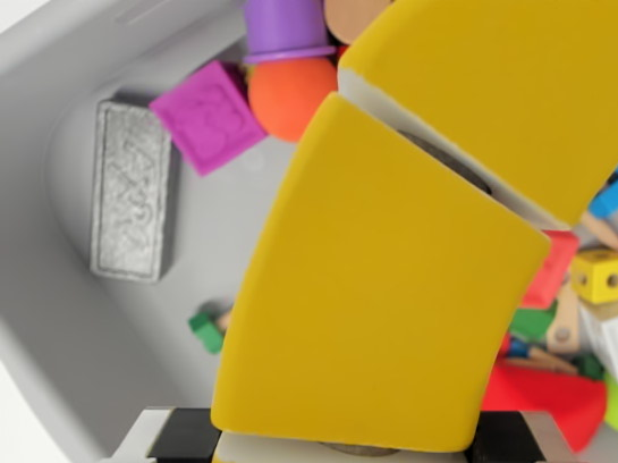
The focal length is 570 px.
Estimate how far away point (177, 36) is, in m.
0.405
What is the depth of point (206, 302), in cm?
46.7
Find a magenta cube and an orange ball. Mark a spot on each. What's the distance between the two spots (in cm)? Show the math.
Magenta cube: at (205, 112), depth ≈ 37.6 cm
Orange ball: at (288, 90), depth ≈ 35.1 cm
Difference in the image plane ≈ 5.8 cm
Depth difference = 37.6 − 35.1 = 2.5 cm
Distance = √(difference in the image plane² + depth difference²) = √(5.8² + 2.5²) = 6.3 cm
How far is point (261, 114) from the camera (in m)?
0.365
